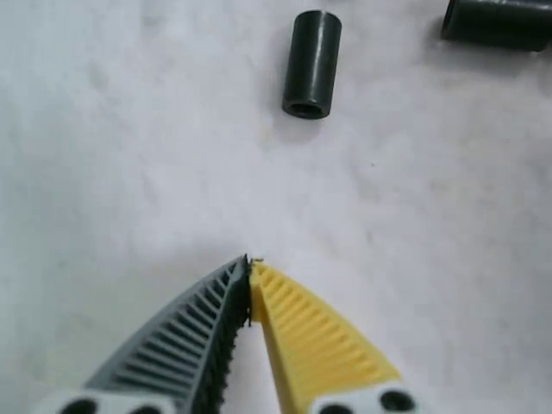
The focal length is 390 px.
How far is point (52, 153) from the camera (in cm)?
15.8
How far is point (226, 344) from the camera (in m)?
0.10
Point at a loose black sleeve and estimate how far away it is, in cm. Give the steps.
Pixel: (311, 62)
Edges: (288, 61), (335, 68)
Apparent span = sqrt((335 - 288)^2 + (68 - 61)^2) = 48 px
Real span ≈ 1.7 cm
Distance = focal length * real span / apparent span = 390 * 1.7 / 48 = 13.8 cm
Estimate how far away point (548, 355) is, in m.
0.13
